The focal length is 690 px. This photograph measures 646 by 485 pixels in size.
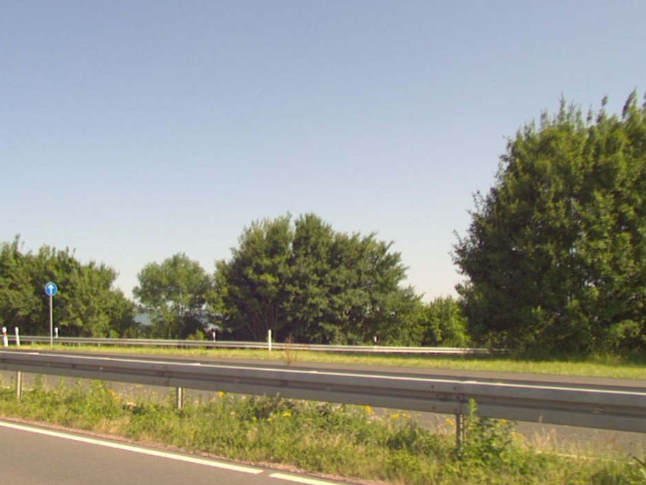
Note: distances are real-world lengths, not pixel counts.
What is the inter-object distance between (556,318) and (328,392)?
2272 cm

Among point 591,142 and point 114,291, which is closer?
point 591,142

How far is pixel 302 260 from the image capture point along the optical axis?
45.0 metres

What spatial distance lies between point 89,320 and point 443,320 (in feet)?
82.7

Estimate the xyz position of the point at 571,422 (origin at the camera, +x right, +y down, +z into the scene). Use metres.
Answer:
(2.06, 1.47, 6.02)

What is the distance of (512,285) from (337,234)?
1951 cm

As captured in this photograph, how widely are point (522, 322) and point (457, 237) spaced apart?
520 cm

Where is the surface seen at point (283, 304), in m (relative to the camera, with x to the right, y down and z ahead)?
(-3.06, 4.55, 51.35)

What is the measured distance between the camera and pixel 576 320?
25414 mm

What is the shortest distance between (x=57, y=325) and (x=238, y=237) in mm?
13326

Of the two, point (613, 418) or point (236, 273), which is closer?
point (613, 418)

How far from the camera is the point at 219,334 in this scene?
4901 cm

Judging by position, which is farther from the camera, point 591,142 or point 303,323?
point 303,323

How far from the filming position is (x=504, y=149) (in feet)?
111

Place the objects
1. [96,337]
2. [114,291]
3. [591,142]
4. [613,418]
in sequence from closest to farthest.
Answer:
[613,418] < [591,142] < [96,337] < [114,291]

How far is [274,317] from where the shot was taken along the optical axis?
45.8m

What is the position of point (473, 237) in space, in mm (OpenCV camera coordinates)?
(6634, -161, 32282)

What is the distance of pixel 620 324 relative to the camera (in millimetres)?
29023

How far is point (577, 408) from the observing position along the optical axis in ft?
19.8

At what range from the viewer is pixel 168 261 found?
47.7 metres

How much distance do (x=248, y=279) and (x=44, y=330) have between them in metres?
17.0

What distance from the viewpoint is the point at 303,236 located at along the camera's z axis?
148ft

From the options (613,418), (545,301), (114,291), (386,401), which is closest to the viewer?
(613,418)
